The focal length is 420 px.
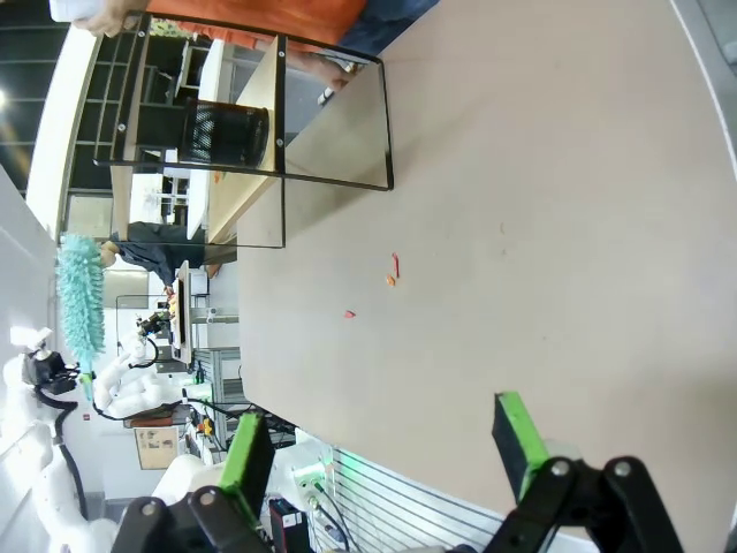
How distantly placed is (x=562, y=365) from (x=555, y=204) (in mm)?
137

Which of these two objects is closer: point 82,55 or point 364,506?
point 364,506

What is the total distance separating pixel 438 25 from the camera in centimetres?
44.2

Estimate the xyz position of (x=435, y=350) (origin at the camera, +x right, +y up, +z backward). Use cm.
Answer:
(7.5, -7.4, -46.0)

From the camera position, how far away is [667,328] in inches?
9.51

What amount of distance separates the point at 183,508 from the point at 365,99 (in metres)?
0.605

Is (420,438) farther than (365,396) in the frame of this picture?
No

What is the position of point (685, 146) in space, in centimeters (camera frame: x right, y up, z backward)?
(22.5, 9.8, -22.1)

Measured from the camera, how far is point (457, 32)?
1.360 ft

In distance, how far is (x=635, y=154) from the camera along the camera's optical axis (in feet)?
0.848

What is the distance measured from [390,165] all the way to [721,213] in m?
0.405

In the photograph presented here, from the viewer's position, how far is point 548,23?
0.310 m

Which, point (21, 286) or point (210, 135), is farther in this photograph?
point (21, 286)

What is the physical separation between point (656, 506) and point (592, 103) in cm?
31.8

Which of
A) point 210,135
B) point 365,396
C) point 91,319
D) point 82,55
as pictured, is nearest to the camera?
point 210,135

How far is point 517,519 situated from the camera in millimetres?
77

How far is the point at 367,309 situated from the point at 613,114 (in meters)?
0.405

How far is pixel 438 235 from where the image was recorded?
457mm

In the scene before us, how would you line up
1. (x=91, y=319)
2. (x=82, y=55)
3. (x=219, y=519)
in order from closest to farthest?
(x=219, y=519)
(x=91, y=319)
(x=82, y=55)

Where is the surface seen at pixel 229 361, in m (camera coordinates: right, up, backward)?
(-0.927, -0.505, -2.621)

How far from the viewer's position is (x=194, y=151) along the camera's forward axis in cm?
45.1

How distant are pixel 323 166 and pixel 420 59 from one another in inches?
11.41

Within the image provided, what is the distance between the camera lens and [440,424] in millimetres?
451
